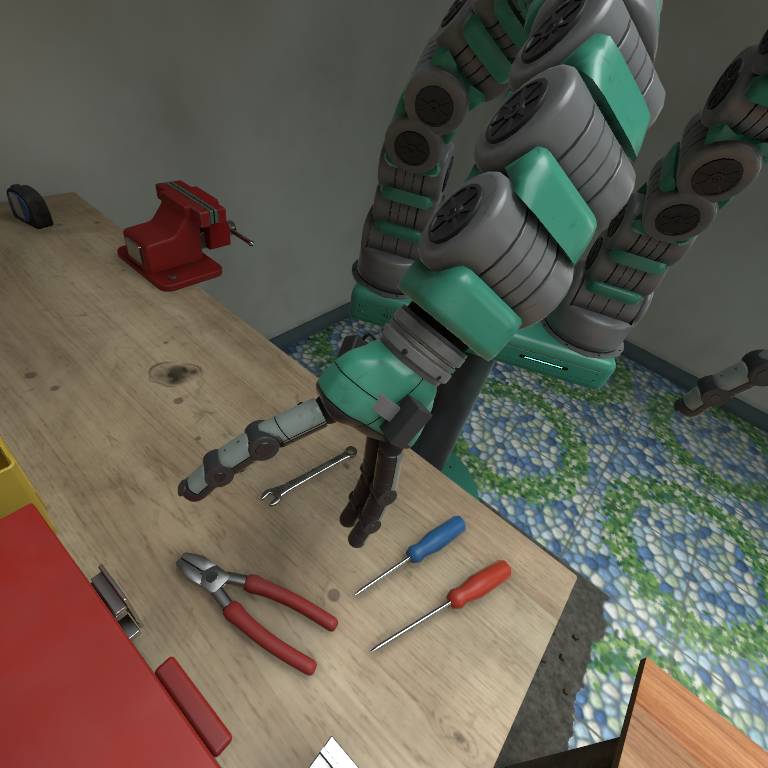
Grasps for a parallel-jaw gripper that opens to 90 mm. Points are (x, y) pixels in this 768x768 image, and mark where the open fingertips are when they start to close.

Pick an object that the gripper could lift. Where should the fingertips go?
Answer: [[400, 544], [422, 574]]

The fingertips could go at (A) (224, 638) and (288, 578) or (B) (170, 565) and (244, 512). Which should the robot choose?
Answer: A

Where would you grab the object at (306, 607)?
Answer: [[226, 640], [271, 573]]

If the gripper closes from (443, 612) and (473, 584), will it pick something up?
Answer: No

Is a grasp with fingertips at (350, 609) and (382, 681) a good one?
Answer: No

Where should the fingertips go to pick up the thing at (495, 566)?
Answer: [[445, 581], [464, 621]]

